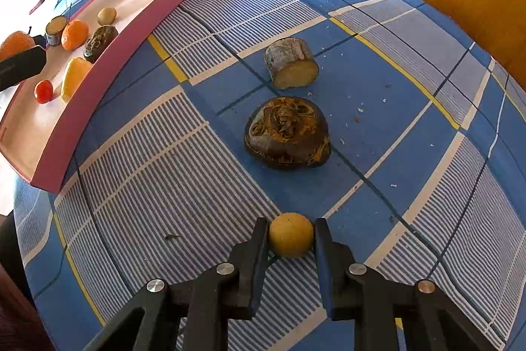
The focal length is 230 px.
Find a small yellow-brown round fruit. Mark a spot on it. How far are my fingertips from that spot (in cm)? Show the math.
Where the fingertips would meet: pixel (292, 226), depth: about 12.9 cm
Small yellow-brown round fruit: pixel (290, 232), depth: about 10.4 cm
Ahead = object depth - fingertip depth = 10.4 - 12.9 = -2.5 cm
Right of the fingertips: about -0.1 cm
Down from the fingertips: about -0.4 cm
Distance = sqrt(ahead^2 + right^2 + down^2) = sqrt((-2.5)^2 + (-0.1)^2 + (-0.4)^2) = 2.5 cm
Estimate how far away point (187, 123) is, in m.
0.142
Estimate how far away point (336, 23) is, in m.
0.198
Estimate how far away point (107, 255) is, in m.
0.102
